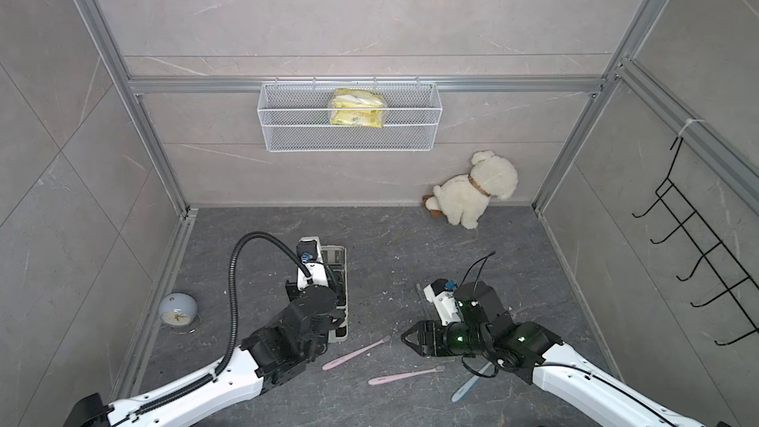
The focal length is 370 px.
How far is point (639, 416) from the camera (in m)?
0.45
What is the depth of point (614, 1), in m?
0.81
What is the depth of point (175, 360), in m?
0.91
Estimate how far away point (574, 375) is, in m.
0.51
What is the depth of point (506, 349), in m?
0.57
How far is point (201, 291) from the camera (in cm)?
103.7
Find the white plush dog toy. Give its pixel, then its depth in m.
(459, 199), 1.119 m
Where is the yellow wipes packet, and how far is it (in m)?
(351, 107), 0.890 m
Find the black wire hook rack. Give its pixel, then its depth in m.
(736, 282), 0.641 m
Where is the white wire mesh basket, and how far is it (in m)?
(328, 117), 0.896 m
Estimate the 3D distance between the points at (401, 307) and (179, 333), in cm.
57.6
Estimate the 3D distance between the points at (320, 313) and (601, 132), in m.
0.94
